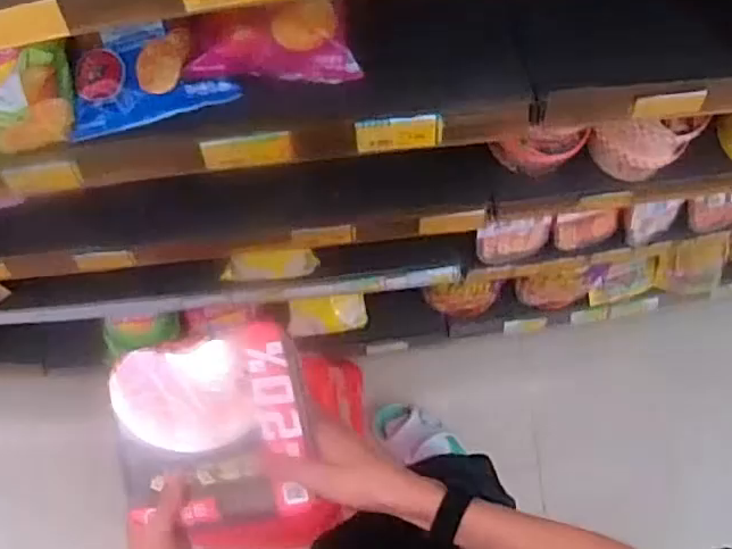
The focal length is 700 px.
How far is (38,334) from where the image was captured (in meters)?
1.362

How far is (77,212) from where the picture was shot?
1.075 meters

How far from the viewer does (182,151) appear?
70.1 centimetres

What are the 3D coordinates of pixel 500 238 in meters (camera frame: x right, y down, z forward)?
(0.229, -0.059, 1.173)

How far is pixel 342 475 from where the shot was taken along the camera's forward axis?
53.6 cm

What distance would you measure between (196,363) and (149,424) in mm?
69

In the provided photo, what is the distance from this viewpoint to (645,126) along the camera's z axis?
2.658 feet

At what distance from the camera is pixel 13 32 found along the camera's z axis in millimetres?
425

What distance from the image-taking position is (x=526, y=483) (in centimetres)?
157.2

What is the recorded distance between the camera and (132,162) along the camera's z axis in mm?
692

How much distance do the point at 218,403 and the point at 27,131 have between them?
0.319 meters

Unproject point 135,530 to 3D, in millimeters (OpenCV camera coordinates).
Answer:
(-191, 225, 550)

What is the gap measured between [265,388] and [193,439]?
7.9 cm

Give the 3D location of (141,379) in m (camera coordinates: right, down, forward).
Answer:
(-0.198, 0.097, 0.597)

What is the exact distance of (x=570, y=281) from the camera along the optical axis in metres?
1.359
